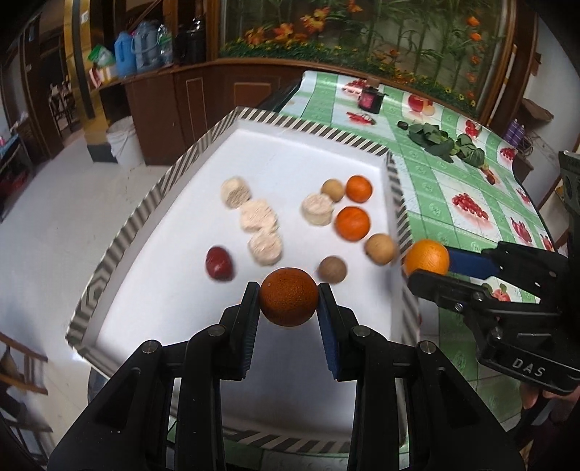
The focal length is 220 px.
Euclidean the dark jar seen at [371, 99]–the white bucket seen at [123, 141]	1703 mm
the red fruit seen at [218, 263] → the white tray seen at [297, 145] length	215 mm
